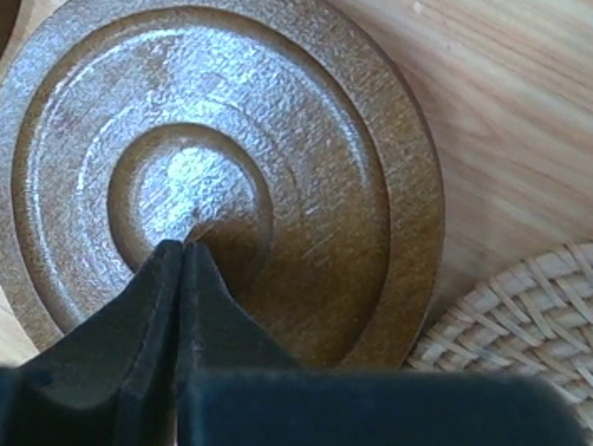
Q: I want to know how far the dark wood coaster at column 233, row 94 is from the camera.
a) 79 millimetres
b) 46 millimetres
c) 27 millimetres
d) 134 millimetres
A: d) 134 millimetres
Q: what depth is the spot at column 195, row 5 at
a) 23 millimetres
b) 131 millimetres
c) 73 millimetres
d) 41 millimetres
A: b) 131 millimetres
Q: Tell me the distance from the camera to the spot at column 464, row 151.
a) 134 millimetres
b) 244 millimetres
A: a) 134 millimetres
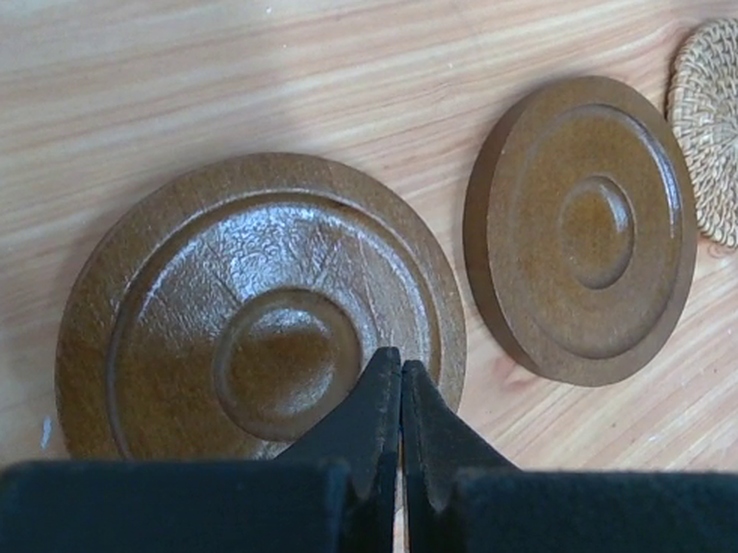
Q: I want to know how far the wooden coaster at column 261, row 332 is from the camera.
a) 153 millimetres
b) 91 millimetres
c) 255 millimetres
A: a) 153 millimetres
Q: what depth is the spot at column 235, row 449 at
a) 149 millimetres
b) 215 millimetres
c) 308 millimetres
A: a) 149 millimetres
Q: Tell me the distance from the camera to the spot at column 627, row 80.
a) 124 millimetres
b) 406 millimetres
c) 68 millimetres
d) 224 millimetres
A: d) 224 millimetres
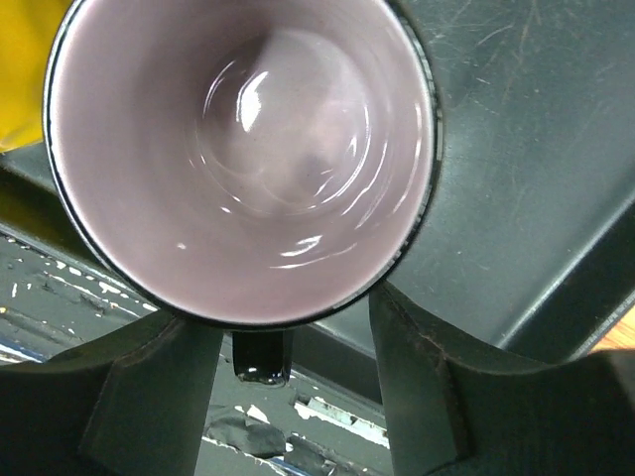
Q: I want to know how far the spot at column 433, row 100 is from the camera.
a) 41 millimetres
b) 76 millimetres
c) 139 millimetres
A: b) 76 millimetres
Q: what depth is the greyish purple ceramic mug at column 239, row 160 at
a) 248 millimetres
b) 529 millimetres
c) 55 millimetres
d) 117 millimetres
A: d) 117 millimetres
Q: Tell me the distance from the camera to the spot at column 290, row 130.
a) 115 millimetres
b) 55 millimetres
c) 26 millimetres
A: a) 115 millimetres
